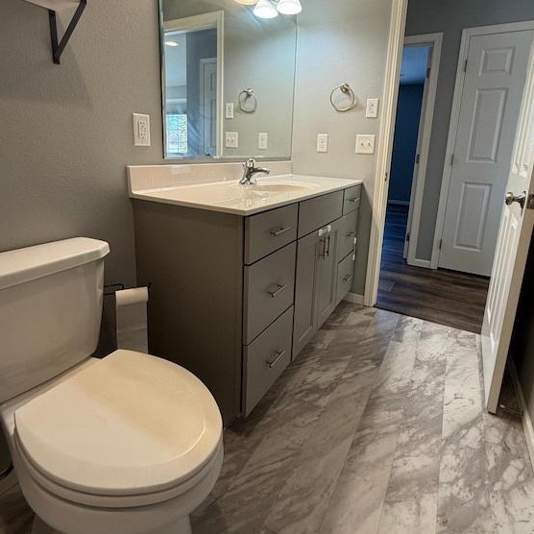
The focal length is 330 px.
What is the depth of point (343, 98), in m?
2.12
